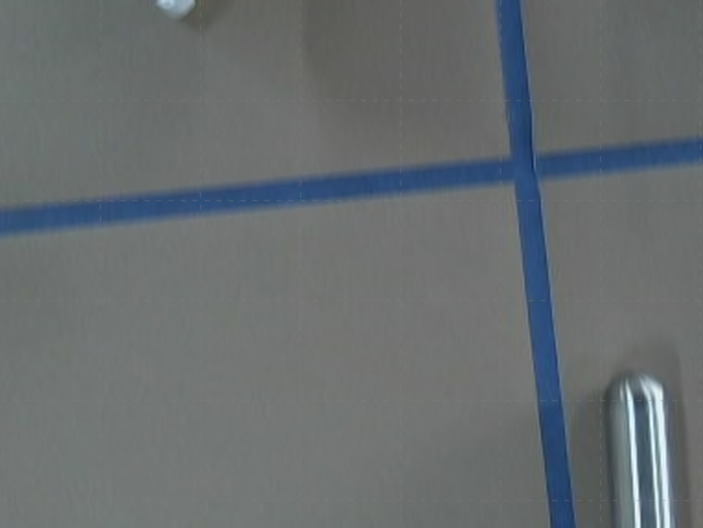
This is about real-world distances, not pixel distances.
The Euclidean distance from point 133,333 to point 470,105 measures 156 millimetres.
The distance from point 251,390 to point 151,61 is 131 millimetres.
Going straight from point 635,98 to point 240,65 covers 154 millimetres.
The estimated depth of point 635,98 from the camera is 329 millimetres.
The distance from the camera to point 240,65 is 337 millimetres.
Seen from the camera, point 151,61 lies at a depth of 339 millimetres.
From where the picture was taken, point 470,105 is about 332 millimetres away.
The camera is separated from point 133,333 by 337 millimetres.
